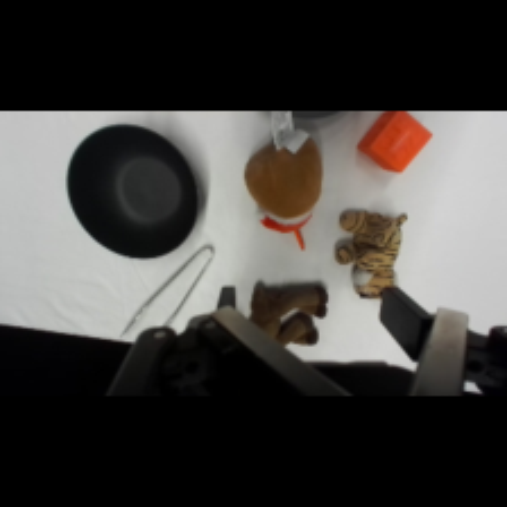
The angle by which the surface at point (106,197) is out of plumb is 29 deg.
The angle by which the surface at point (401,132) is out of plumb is 87 deg.
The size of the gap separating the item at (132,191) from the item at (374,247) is 8 inches.
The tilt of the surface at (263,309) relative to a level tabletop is 24 deg.
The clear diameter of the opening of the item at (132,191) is 6 inches.
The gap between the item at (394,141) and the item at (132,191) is 9 inches.
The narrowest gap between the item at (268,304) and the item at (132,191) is 5 inches.
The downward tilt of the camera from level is 70 deg.
